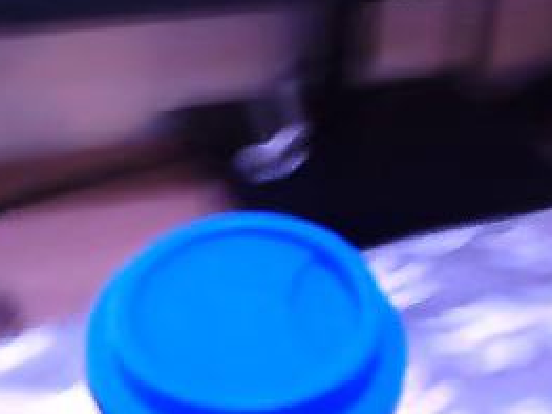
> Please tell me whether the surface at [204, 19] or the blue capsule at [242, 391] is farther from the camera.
Measured from the camera, the farther of the surface at [204, 19] and the blue capsule at [242, 391] is the surface at [204, 19].
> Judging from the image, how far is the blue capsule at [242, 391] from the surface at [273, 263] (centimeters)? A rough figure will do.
The real-world distance between the blue capsule at [242, 391] and the surface at [273, 263] is approximately 2 cm.
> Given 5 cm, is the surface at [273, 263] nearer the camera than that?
no
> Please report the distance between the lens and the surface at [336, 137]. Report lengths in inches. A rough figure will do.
The surface at [336, 137] lies at roughly 20 in from the camera.
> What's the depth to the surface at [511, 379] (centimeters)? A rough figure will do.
Relative to the camera, the surface at [511, 379] sits at a depth of 34 cm.
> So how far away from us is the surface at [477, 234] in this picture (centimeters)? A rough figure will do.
The range from the camera to the surface at [477, 234] is 40 cm.
